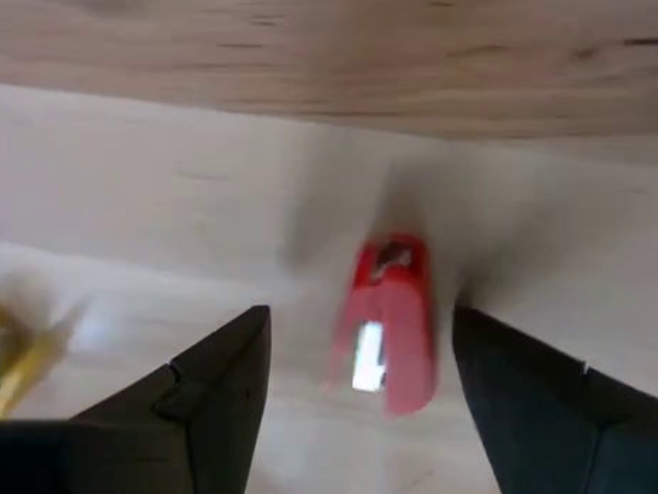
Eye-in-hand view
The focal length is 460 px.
Input: Determine the distance from the spot at pixel column 425, row 213 to the spot at pixel column 71, row 324. (Unit: m) Number only.
Output: 0.114
Input: Determine the distance from the spot at pixel column 23, row 388 to the spot at pixel column 275, row 455. (Unit: m) Number only.
Output: 0.082
Input: Determine the distance from the spot at pixel column 645, row 239 to the spot at pixel column 116, row 211. (Unit: m) Number only.
Output: 0.123
Input: what is distance of the spot at pixel column 606, row 171 to the camera
(Unit: m) Number only.
Output: 0.089
Input: closer to camera: the spot at pixel column 23, row 388 or the spot at pixel column 425, row 213?
Output: spot at pixel column 425, row 213
